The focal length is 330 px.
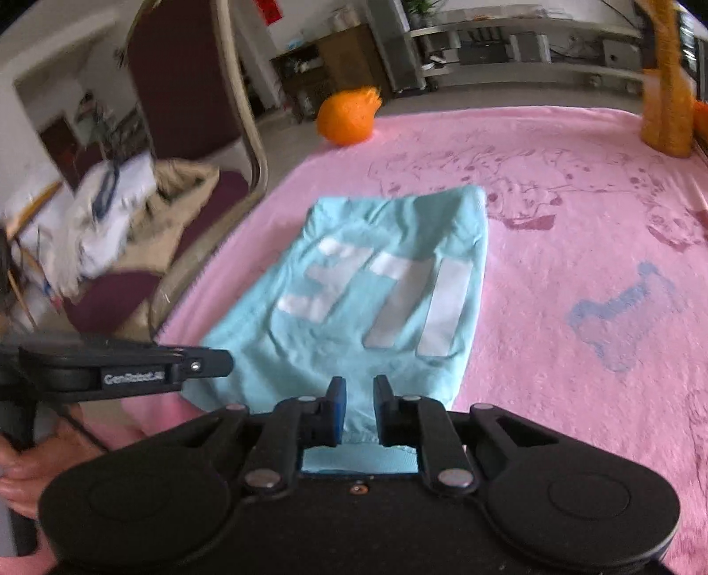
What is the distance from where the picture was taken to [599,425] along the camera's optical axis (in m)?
0.14

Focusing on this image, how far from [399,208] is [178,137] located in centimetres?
55.9

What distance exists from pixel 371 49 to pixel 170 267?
218.6 cm

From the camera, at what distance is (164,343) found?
1.024ft

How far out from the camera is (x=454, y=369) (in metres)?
0.18

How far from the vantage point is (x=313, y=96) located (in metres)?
2.11

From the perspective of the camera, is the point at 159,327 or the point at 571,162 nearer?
the point at 571,162

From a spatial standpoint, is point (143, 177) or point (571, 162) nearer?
point (571, 162)

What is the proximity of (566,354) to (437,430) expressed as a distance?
0.14 metres

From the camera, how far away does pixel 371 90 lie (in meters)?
0.47

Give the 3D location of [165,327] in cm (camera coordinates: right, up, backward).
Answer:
(-22.5, -2.6, -33.1)

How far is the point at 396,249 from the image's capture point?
0.889 ft

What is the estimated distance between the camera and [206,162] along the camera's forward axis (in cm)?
56.2

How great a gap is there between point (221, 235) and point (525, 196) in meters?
0.40

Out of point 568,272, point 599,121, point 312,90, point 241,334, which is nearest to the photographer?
point 568,272

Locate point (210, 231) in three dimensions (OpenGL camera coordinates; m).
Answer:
(-0.213, 0.105, -0.424)

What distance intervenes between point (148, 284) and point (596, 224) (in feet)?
1.65

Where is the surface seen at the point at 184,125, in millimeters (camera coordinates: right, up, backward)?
(-360, 367, -528)

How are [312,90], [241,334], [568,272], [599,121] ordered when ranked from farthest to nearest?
1. [312,90]
2. [599,121]
3. [241,334]
4. [568,272]

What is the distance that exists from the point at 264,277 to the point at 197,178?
11.58 inches

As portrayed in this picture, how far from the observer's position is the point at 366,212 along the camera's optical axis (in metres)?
0.32

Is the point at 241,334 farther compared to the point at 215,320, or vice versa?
the point at 215,320

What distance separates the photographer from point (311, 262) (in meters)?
0.28
